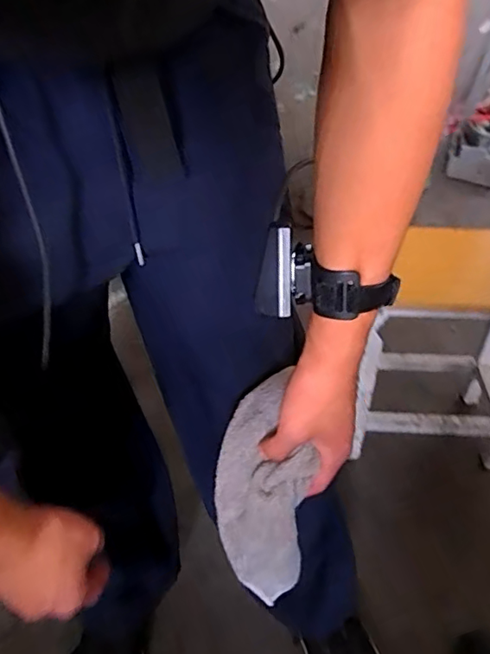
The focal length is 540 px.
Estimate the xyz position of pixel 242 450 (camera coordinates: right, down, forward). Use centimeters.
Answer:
(-0.2, 10.7, 46.8)

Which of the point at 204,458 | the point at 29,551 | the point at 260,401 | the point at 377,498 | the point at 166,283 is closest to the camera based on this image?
the point at 29,551

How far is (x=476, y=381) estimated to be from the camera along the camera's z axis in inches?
44.19

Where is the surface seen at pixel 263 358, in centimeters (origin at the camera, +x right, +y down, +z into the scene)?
(1.8, 3.1, 53.4)

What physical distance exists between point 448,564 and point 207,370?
586mm

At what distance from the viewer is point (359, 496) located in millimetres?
953

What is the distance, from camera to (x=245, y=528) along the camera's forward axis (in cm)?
46.0

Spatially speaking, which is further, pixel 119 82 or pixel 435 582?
pixel 435 582

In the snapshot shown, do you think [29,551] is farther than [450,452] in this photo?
No

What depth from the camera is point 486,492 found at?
1.006 m

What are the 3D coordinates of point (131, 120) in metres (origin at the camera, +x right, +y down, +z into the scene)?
(-0.085, -0.154, 0.404)

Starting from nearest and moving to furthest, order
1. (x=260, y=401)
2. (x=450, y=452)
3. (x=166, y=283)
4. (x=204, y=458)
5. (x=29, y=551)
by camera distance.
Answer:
(x=29, y=551), (x=260, y=401), (x=166, y=283), (x=204, y=458), (x=450, y=452)

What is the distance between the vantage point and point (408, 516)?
0.924 m

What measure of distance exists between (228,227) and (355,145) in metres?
0.200

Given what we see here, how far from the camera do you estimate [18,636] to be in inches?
32.19

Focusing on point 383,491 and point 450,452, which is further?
point 450,452

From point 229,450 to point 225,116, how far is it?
0.287 metres

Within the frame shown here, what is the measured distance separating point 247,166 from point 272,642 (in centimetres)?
70.4

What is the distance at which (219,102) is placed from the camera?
1.452 ft

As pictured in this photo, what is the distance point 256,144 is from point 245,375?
0.218 metres

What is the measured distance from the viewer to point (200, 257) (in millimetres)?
502

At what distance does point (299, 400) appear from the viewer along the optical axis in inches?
16.22

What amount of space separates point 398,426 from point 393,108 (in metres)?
0.816
